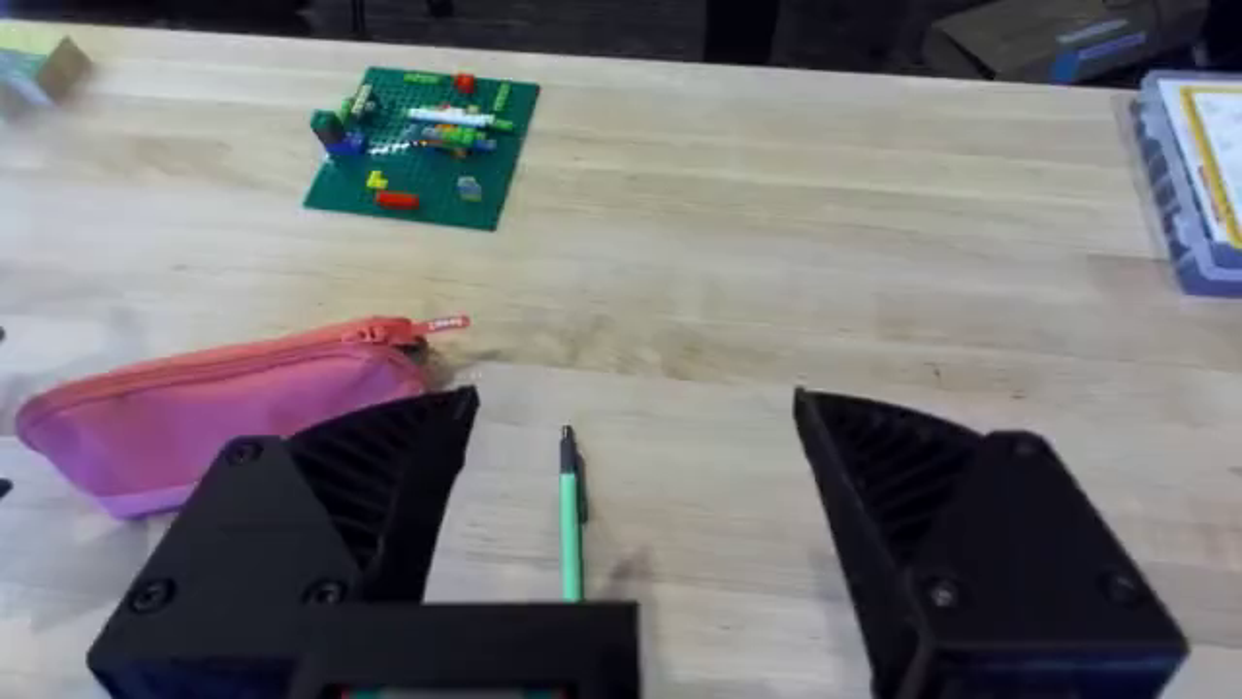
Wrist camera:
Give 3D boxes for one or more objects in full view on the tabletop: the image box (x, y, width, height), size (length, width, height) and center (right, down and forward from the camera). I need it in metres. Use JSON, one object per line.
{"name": "pink zipper pouch", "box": [17, 316, 453, 202], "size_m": [0.248, 0.053, 0.097], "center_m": [-0.214, 0.040, 0.444]}

